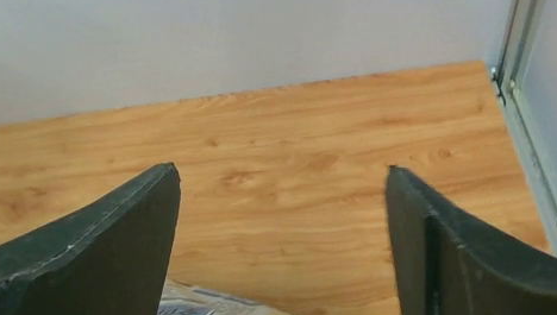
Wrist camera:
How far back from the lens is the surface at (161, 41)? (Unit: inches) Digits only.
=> 26.9
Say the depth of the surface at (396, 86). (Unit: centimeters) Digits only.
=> 72.5
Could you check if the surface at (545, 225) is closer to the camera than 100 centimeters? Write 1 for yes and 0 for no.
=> 1
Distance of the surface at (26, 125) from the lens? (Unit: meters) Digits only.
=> 0.812
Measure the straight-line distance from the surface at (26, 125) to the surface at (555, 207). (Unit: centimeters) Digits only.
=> 76.4
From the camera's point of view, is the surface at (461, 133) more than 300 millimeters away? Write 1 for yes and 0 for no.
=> 1
